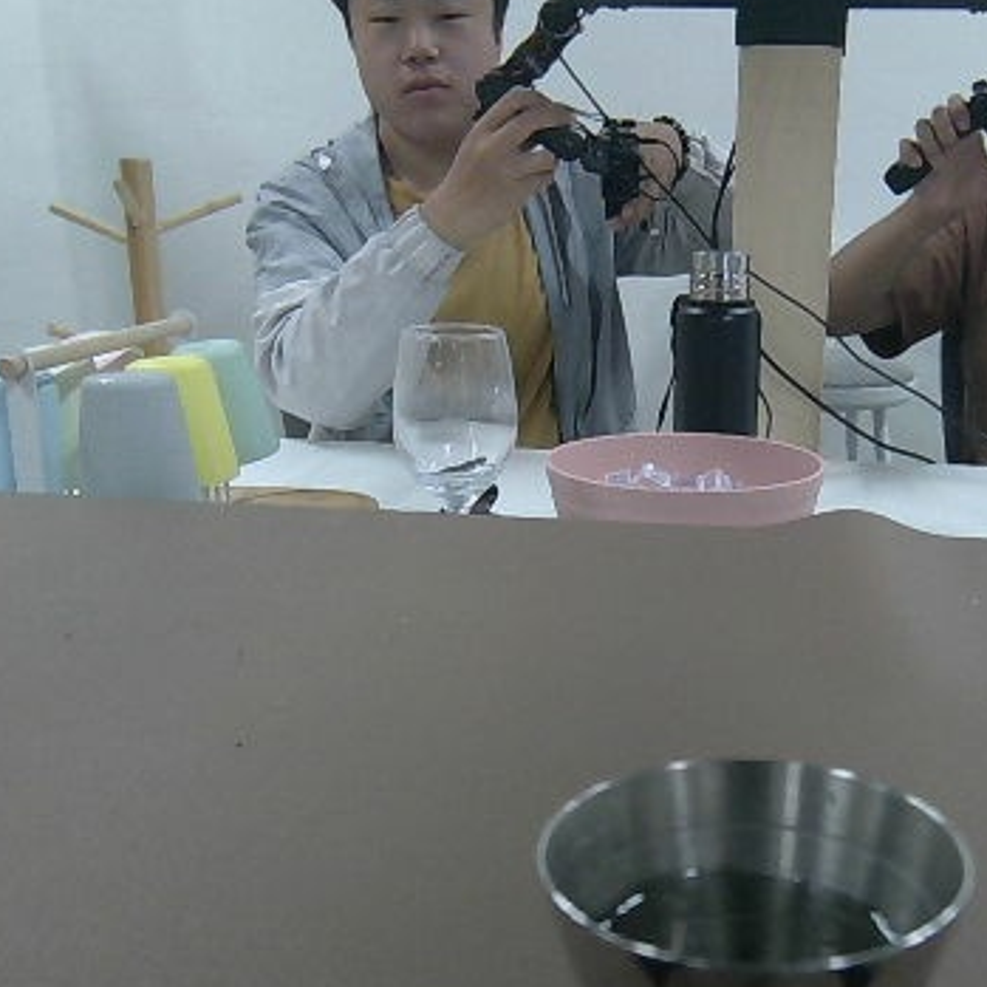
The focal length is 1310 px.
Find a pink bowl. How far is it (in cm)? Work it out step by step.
Location: (750, 504)
Opposite edges: (550, 479), (821, 479)
Size in pixels = 821 - 550 = 271 px
Real size ≈ 18.0 cm
Depth = focal length × real size / size in pixels = 1310 × 18.0 / 271 = 87.0 cm
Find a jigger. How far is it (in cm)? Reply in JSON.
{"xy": [759, 909], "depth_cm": 16.4}
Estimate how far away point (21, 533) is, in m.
0.690
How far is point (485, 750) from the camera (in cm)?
44.5
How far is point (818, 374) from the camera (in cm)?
128.4
